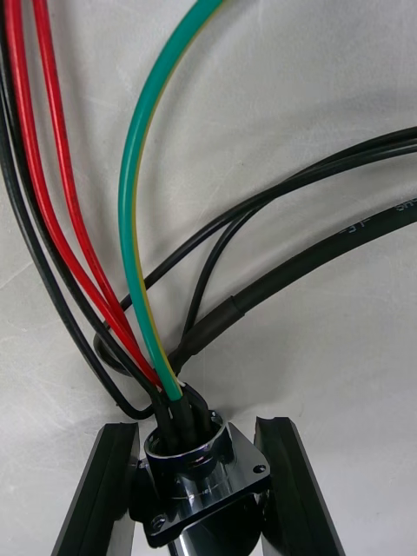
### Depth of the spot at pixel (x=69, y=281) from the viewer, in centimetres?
7.3 centimetres

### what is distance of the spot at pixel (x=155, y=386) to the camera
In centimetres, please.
8.4 centimetres

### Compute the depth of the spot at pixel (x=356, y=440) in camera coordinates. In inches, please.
4.5 inches

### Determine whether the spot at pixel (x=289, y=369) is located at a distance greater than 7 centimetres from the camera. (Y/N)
Y

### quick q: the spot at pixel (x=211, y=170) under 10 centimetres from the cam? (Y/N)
Y

